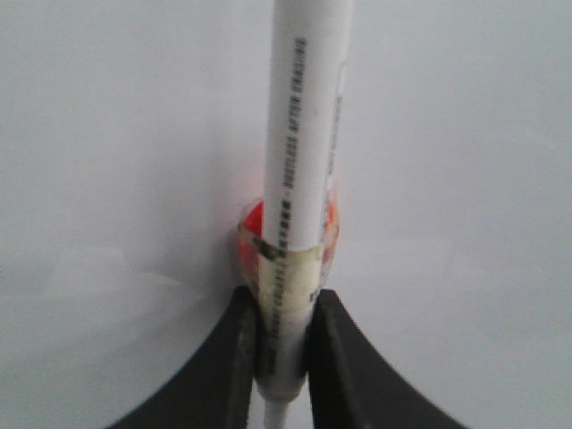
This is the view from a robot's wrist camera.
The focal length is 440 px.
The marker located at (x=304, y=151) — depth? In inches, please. 3.3 in, roughly.
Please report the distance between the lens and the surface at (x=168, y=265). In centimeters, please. Approximately 12.9 cm.
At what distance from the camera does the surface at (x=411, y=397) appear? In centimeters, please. Looks like 7.0 cm.
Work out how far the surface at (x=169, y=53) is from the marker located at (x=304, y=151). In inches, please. roughly 2.0 in
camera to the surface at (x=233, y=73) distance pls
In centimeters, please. Maybe 11.8 cm.
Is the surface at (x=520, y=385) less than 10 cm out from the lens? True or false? False.
